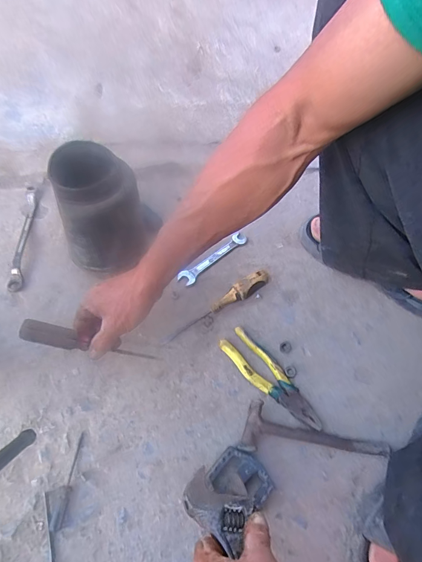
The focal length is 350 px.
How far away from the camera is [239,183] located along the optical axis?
1.255ft

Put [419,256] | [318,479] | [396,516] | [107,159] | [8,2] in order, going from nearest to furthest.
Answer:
[396,516], [419,256], [318,479], [107,159], [8,2]

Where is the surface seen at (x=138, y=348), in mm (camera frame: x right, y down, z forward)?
(-118, 110, 556)

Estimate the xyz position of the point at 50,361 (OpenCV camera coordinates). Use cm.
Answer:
(-25.5, 12.8, 54.8)

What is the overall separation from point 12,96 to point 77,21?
0.22 m

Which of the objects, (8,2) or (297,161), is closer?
(297,161)

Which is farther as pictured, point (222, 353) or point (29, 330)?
point (222, 353)

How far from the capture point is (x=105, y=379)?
541 millimetres

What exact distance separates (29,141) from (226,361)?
610 mm

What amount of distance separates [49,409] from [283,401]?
1.169ft

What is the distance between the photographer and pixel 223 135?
0.77 m

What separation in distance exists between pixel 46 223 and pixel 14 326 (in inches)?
8.29

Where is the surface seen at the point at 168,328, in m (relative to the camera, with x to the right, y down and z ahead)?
(-0.070, 0.080, 0.577)

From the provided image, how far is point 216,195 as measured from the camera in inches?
15.43

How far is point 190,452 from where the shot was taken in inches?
19.39

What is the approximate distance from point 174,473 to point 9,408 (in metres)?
0.27

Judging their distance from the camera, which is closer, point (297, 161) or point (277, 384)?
point (297, 161)

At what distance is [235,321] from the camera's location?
59.3 cm

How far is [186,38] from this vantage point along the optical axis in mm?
788

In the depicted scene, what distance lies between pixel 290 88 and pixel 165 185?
41.9cm

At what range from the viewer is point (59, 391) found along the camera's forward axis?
0.53 m

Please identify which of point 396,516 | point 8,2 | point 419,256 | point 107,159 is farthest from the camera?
point 8,2

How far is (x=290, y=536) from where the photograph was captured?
1.468 ft
